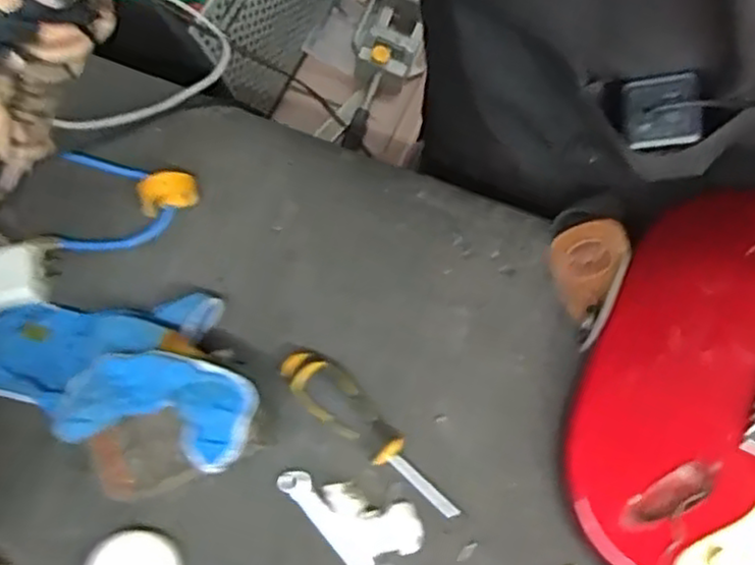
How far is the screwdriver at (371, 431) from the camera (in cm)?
50.1
